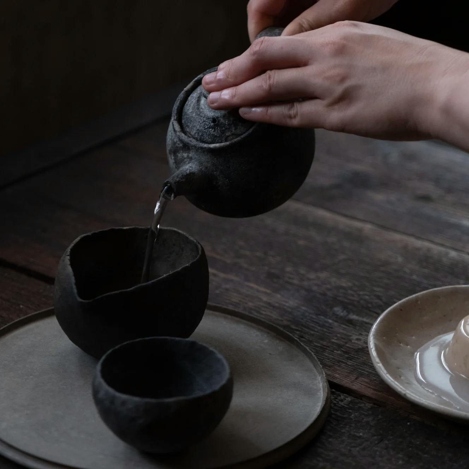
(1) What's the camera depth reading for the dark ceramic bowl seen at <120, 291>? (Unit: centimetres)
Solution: It's 69.1 cm away.
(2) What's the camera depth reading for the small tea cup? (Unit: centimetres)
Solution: It's 68.9 cm away.
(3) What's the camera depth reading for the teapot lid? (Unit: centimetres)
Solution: It's 75.3 cm away.
